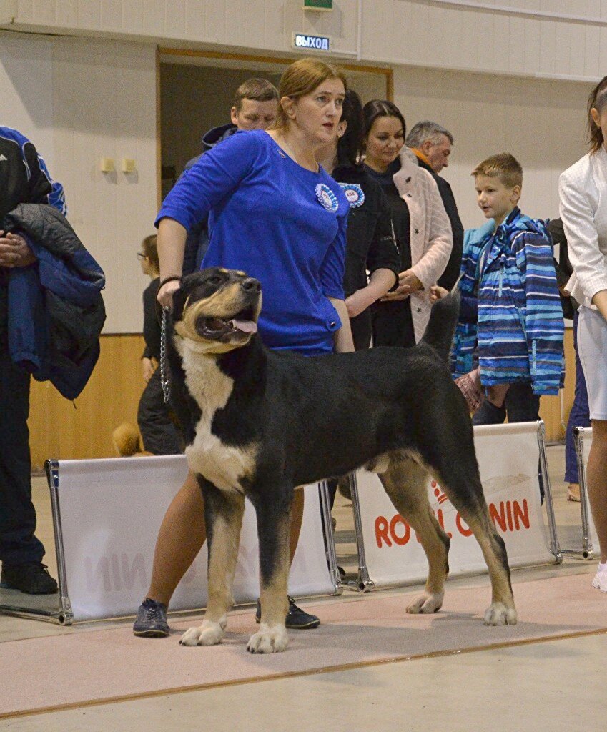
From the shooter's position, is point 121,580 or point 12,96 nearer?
point 121,580

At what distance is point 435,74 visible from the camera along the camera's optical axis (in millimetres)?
20745

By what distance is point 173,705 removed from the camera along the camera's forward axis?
617 centimetres

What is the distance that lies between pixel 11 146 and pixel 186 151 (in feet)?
56.8

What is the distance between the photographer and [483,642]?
754 cm

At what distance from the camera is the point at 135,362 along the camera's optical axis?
60.0 feet

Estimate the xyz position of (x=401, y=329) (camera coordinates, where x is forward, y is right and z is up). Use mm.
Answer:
(11727, 480, 181)

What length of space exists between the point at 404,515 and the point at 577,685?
7.22ft

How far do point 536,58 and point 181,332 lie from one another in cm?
1482

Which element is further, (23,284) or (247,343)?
(23,284)

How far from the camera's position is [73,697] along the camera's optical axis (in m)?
6.35

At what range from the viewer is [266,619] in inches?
287

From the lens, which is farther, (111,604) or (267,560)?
(111,604)

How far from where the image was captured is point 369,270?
33.8 ft

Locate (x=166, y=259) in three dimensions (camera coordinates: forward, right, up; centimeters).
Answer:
(738, -42, 33)

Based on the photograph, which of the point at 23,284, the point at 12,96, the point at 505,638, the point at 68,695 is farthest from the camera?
the point at 12,96

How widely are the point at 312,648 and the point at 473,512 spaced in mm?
978

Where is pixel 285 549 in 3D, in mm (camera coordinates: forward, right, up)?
(7228, -54, -554)

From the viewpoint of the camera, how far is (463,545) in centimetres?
1023

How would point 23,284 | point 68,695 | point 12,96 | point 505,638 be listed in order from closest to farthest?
point 68,695 → point 505,638 → point 23,284 → point 12,96

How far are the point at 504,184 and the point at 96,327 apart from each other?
356cm

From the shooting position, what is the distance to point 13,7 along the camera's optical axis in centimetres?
1674

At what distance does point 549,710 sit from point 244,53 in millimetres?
13476
